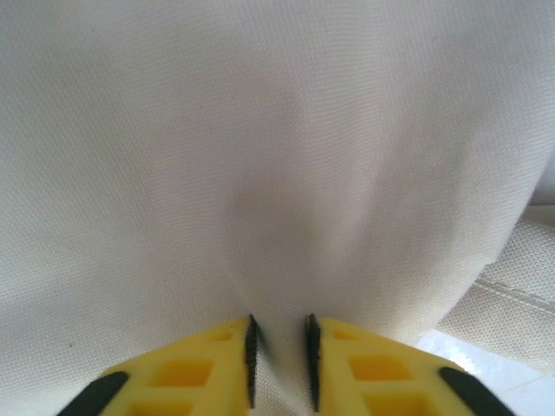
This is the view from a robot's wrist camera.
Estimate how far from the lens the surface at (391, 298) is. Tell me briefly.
In camera coordinates, the surface at (391, 298) has a depth of 0.11 m.
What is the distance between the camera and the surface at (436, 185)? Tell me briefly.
The estimated depth of the surface at (436, 185) from the camera is 0.11 m.
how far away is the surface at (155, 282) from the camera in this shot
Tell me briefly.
In this image, the depth of the surface at (155, 282) is roughly 0.10 m.
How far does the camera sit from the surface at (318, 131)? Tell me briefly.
From the lens, the surface at (318, 131) is about 0.10 m away.
